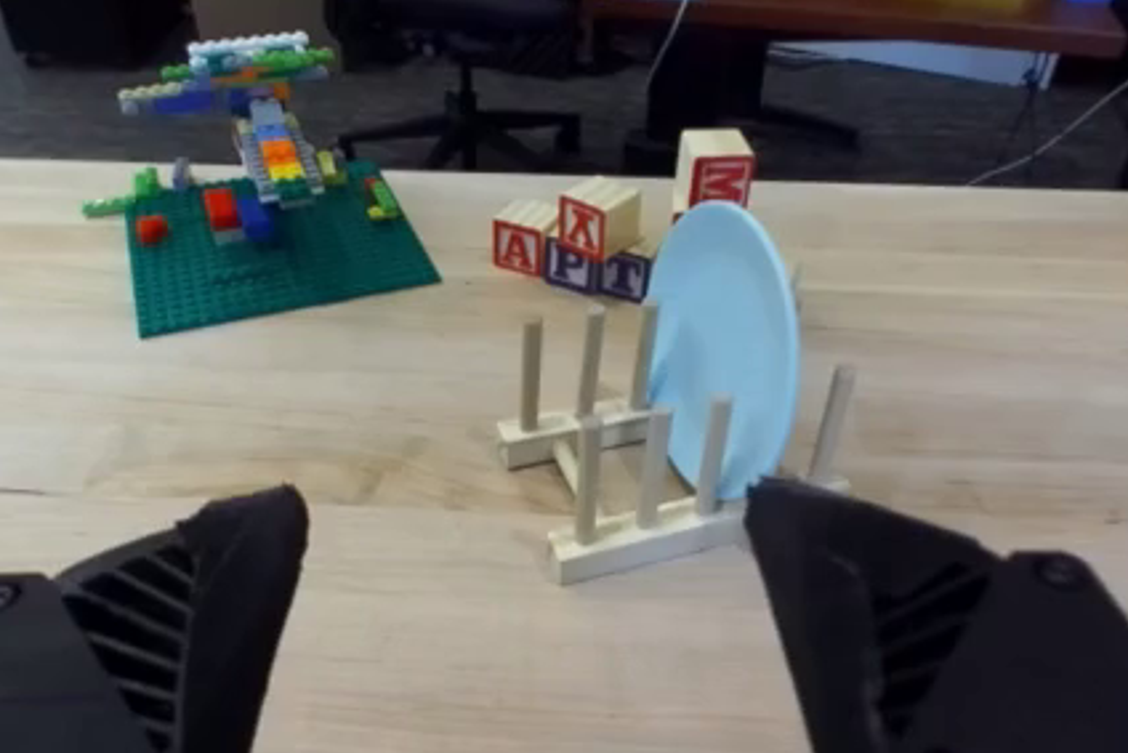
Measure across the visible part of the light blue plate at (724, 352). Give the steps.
True size: about 11.0 cm
Edge pixels: (720, 203), (728, 498)
Size in the image = sqrt((728 - 720)^2 + (498 - 203)^2) = 295 px
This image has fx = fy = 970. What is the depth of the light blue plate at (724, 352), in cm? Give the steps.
Depth = focal length * true size / size in the image = 970 * 11.0 / 295 = 36.2 cm
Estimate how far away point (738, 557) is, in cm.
38.4
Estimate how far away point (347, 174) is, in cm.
62.0
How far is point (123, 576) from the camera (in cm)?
14.8
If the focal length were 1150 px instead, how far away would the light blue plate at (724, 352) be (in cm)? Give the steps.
Depth = focal length * true size / size in the image = 1150 * 11.0 / 295 = 42.9 cm
